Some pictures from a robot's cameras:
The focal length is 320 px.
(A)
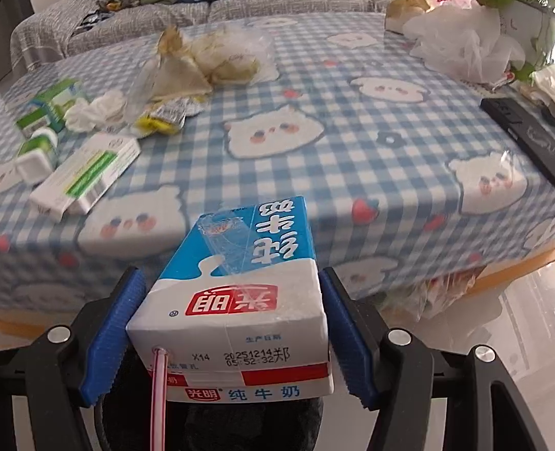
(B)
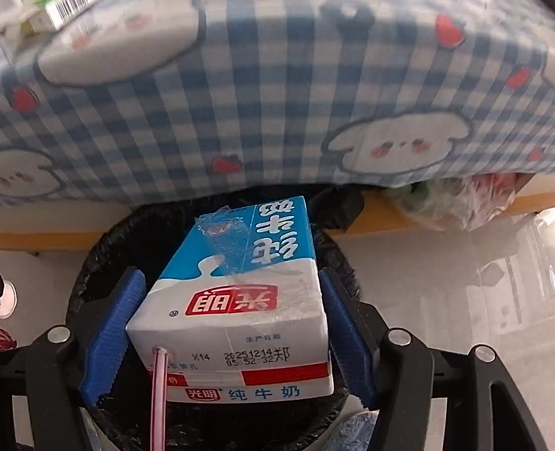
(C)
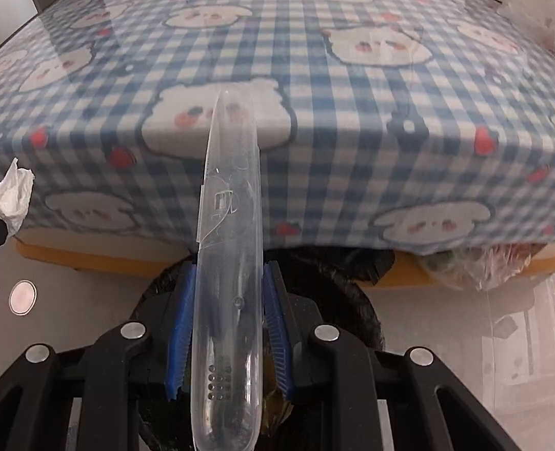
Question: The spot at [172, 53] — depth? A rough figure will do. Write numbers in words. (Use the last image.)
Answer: Ten inches.

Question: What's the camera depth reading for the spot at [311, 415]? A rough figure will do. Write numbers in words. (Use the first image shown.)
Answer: Thirteen inches.

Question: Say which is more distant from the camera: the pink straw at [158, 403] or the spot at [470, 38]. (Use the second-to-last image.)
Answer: The spot at [470, 38].

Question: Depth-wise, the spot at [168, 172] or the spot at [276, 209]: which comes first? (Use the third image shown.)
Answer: The spot at [168, 172].

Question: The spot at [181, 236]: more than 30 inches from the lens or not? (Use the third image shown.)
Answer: No.

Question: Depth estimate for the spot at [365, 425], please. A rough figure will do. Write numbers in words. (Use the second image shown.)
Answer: Sixteen inches.

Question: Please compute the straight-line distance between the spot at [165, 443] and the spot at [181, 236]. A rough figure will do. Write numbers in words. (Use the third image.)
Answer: Nine inches.

